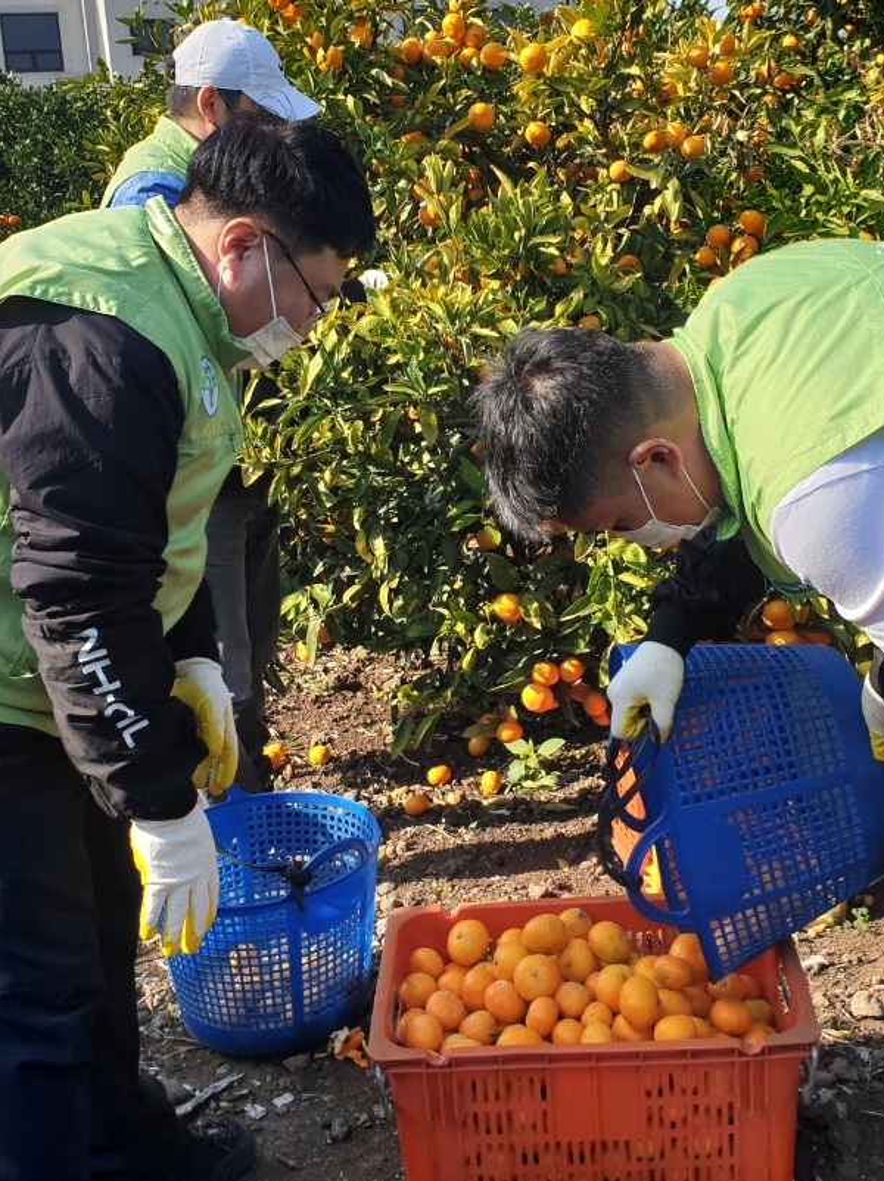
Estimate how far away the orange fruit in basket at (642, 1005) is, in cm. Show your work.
Endpoints: (639, 974), (639, 1030)
Actual size: about 10.3 cm
Size in pixels = 1030 - 974 = 56 px
Focal length: about 1400 px
Depth = focal length * actual size / size in pixels = 1400 * 10.3 / 56 = 257.5 cm
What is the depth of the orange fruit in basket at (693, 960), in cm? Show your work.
Endpoints: (679, 933), (695, 983)
Actual size: about 10.4 cm
Size in pixels = sqrt((695 - 679)^2 + (983 - 933)^2) = 52 px
Depth = focal length * actual size / size in pixels = 1400 * 10.4 / 52 = 280.0 cm
